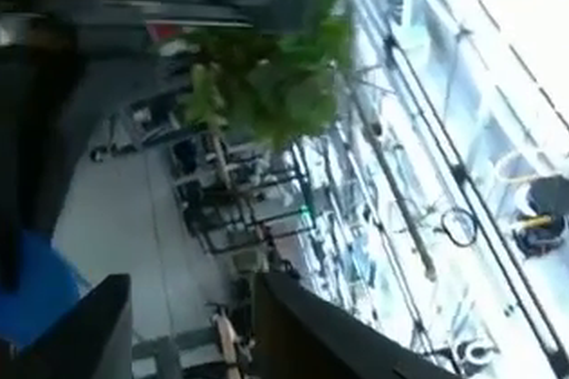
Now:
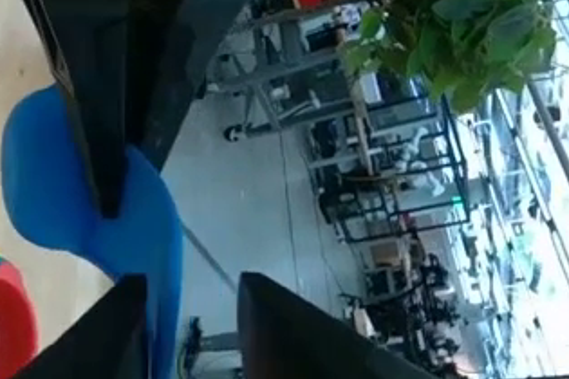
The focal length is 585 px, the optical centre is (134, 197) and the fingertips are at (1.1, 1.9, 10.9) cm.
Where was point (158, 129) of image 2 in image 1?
[44, 208]
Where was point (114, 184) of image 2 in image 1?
[12, 264]
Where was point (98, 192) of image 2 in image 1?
out of view
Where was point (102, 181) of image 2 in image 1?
[1, 263]
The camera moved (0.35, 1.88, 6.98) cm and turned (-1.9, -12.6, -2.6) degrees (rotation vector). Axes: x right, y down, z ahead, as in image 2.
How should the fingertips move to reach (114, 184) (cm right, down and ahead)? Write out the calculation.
Match in image 1: (12, 264)
Lens distortion: small
With the camera's turn undone = (12, 264) rotated by (1.9, 12.6, 2.6) degrees = (140, 241)
Parallax in y = 241 − 184 = 57 px
Pixels from centre = 241 − 197 = 44 px
Depth = (focal length × move down − pixels from centre × move ahead) ÷ parallax = (585 × 1.88 − 44 × 6.98) ÷ 57 = (1099.8 − 307.12) ÷ 57 = 792.68 ÷ 57 = 13.9 cm
Right of the camera = (x − centre x) × depth ÷ focal length = (114 − 134) × 13.9 ÷ 585 = -0.5 cm
Down from the camera = (y − centre y) × depth ÷ focal length = (184 − 197) × 13.9 ÷ 585 = -0.3 cm
Offset = (right, down, depth) − fingertips = (-0.5, -0.3, 13.9) − (1.1, 1.9, 10.9) = (-1.6, -2.2, 3.0) cm
If I closed now, would that point be between the fingertips? no
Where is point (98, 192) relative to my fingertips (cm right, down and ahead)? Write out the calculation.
Match in image 1: out of view, so can't triangulate
Depth ≈ 14.1 cm
Right of the camera = (x − centre x) × depth ÷ focal length = (98 − 134) × 14.1 ÷ 585 = -0.9 cm
Down from the camera = (y − centre y) × depth ÷ focal length = (192 − 197) × 14.1 ÷ 585 = -0.1 cm
Offset = (right, down, depth) − fingertips = (-0.9, -0.1, 14.1) − (1.1, 1.9, 10.9) = (-2.0, -2.0, 3.2) cm
If I closed now, would that point be between the fingertips? no
